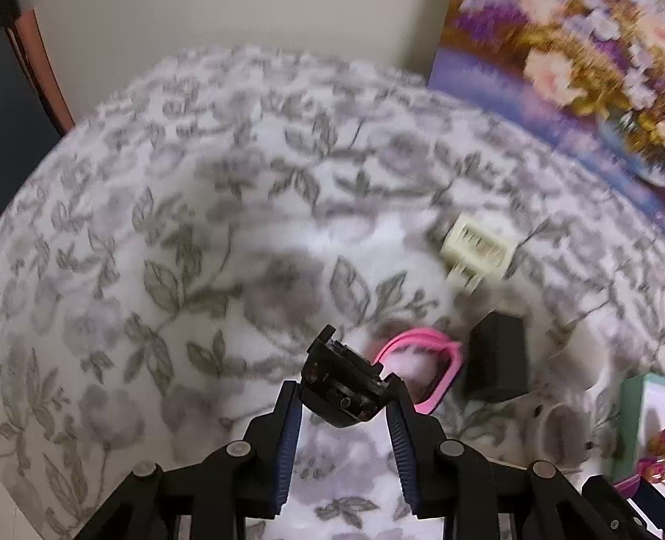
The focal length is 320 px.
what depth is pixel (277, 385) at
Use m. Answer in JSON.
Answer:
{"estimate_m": 0.185}
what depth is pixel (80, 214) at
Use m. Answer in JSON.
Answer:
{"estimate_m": 0.257}
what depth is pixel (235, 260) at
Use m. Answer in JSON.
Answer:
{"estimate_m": 0.227}
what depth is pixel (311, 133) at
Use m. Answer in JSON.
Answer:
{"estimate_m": 0.301}
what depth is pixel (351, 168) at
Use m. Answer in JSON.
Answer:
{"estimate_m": 0.276}
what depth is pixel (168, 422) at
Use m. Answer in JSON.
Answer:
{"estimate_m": 0.169}
